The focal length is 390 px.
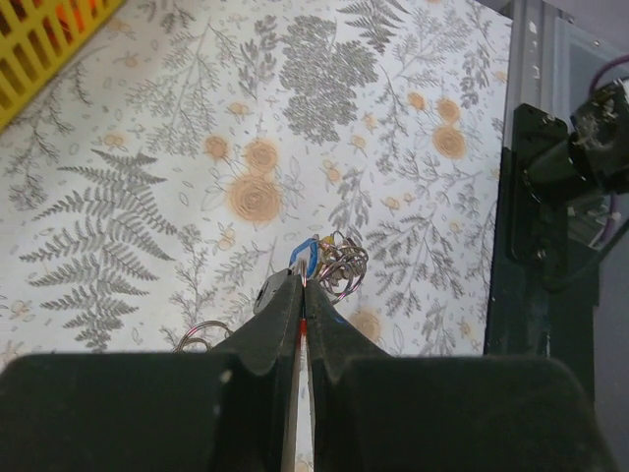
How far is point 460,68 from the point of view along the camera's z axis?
445 millimetres

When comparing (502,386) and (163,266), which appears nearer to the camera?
(502,386)

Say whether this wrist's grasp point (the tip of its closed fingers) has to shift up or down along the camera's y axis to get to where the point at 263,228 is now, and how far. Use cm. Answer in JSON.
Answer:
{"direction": "up", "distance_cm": 2.7}

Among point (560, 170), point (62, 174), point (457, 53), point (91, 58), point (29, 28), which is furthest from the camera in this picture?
point (457, 53)

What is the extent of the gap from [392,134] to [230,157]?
0.166 m

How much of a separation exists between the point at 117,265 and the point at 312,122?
21.1cm

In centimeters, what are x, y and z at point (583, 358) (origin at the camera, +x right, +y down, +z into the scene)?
(26.8, 11.5, 36.8)

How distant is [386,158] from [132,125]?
23.0 centimetres

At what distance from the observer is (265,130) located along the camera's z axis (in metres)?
0.349

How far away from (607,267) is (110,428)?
516 millimetres

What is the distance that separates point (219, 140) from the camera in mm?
334

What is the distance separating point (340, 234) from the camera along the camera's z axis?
1.104ft

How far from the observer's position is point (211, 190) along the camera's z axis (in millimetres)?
318

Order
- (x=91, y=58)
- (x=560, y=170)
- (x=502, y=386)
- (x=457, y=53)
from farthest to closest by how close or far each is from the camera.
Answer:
1. (x=457, y=53)
2. (x=560, y=170)
3. (x=91, y=58)
4. (x=502, y=386)

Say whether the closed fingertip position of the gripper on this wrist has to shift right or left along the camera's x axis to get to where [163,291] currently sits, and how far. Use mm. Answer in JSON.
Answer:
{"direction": "left", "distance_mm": 104}

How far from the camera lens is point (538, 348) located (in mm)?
358

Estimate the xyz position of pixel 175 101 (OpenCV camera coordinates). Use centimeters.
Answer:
(-11.4, -11.9, 33.3)

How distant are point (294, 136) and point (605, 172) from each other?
0.862 ft

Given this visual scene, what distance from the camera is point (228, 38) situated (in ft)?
1.207

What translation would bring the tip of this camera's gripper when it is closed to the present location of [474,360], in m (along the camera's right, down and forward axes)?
(0.016, -0.007, -0.116)

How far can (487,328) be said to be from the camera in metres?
0.350

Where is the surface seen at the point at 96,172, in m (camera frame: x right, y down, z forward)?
(-0.163, -0.052, 0.297)

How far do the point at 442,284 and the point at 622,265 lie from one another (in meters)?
0.237

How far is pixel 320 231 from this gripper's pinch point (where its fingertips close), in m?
0.187

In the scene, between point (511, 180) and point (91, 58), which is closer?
point (91, 58)

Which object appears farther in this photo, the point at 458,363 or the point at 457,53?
the point at 457,53

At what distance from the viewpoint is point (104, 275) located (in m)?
0.277
